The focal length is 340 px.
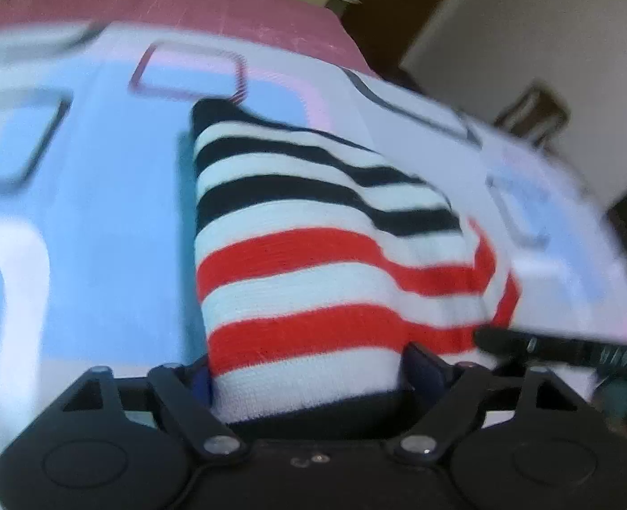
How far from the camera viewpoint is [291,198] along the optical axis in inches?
5.93

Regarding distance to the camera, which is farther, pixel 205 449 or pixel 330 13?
pixel 330 13

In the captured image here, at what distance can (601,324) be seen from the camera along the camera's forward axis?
0.34 m

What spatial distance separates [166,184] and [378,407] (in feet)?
0.53

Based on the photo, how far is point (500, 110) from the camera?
204.6 cm

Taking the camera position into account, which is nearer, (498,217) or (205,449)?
(205,449)

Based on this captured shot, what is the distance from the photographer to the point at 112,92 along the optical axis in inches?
8.17

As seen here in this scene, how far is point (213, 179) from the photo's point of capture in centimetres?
15.4

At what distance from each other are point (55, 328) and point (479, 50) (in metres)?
3.07

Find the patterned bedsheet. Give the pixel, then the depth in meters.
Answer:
[104, 244], 0.143 meters

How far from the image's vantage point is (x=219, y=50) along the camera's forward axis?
0.31 meters

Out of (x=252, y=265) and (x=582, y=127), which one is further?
(x=582, y=127)

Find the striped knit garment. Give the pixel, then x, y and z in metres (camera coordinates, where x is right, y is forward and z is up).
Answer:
[329, 252], at (0.007, 0.140, 0.001)

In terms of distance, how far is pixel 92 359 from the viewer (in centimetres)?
11.3

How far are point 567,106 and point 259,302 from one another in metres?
2.43

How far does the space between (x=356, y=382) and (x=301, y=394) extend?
0.02 meters

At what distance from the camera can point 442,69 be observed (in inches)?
99.84

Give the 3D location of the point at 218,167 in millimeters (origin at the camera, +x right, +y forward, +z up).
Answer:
(-48, 158, 44)

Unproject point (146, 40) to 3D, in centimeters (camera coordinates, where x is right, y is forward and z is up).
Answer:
(-18.0, 26.9, 23.2)
